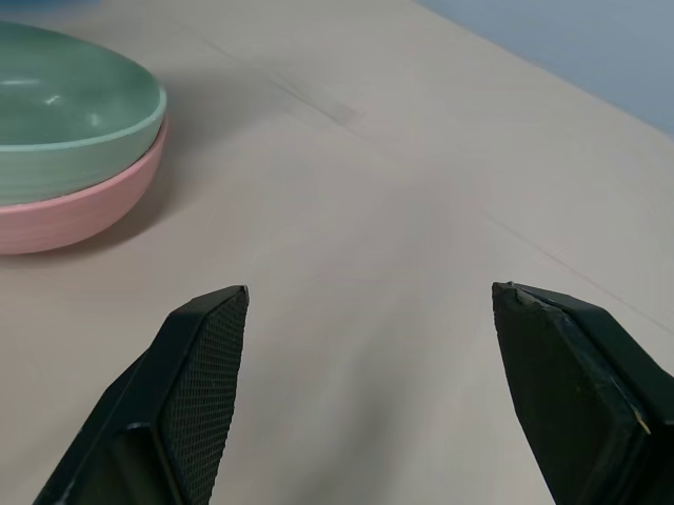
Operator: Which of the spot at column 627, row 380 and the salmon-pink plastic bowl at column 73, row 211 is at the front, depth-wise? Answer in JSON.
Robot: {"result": "spot at column 627, row 380"}
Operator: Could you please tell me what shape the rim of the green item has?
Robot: Its rim is round.
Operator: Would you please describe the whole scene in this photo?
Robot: A pale, mostly empty surface fills most of the view, with a green bowl resting inside a pink one at the left edge. Two dark gripper fingers reach in from the bottom, one on each side. A plain blue-grey area is visible in the upper right corner.
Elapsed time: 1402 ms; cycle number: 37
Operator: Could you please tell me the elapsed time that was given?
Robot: The elapsed time given is 1402 ms.
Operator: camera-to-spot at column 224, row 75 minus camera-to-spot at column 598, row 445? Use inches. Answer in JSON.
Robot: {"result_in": 11.9}
